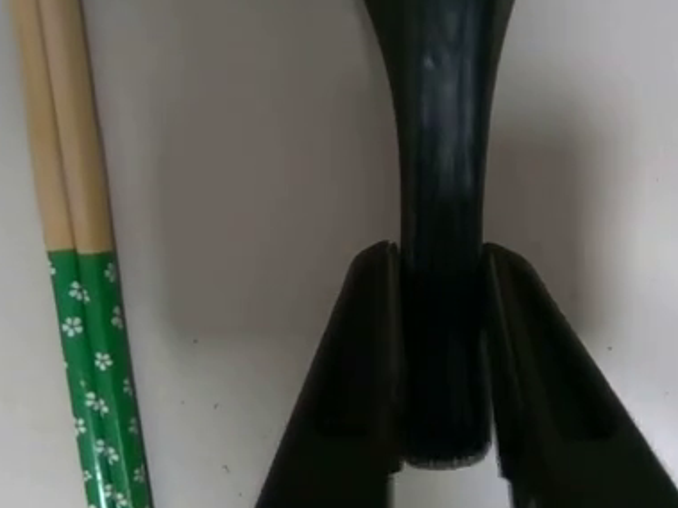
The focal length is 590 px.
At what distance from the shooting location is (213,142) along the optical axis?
0.464ft

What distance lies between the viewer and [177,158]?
0.468 feet

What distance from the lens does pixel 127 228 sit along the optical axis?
5.72 inches

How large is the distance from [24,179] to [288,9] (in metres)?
0.074

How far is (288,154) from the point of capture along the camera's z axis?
0.140 metres

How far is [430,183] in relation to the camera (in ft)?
0.360

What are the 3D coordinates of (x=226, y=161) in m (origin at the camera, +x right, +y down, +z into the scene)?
(-0.026, -0.021, 0.142)

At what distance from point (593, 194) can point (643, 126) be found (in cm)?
1.9

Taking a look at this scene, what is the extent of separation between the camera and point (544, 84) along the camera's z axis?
13.1 centimetres

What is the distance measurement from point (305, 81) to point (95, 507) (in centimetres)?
11.5

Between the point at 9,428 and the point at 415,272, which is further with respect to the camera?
the point at 9,428

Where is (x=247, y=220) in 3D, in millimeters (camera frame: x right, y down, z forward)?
(-21, -8, 143)

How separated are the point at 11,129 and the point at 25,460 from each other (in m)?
0.082

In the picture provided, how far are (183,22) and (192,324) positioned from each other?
71 millimetres

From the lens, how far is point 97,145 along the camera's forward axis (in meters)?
0.143

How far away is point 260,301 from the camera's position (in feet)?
0.474

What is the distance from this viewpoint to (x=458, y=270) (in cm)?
11.4

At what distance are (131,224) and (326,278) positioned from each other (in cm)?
4.8

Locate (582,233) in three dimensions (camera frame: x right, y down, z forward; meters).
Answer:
(0.058, -0.005, 0.135)
